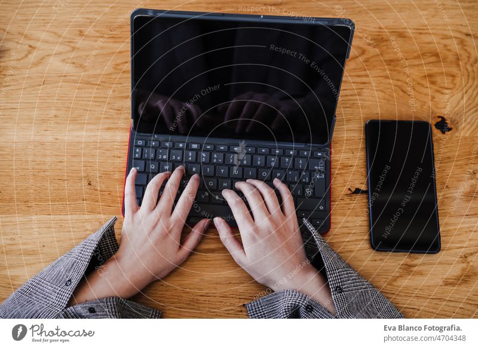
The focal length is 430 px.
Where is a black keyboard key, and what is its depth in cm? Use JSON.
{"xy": [310, 204], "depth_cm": 52.7}
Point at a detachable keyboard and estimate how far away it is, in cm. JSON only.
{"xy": [235, 170], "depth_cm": 53.2}
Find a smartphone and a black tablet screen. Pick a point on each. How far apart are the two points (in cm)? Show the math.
Smartphone: pixel (402, 186), depth ≈ 53.3 cm
Black tablet screen: pixel (237, 78), depth ≈ 50.3 cm
Offset across the image ≈ 24.0 cm
Depth offset = 53.3 - 50.3 = 3.0 cm
Total distance = √(offset across the image² + depth offset²) = √(24.0² + 3.0²) = 24.2 cm
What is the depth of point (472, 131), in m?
0.556
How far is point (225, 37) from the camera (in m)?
0.475
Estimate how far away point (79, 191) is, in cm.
53.4
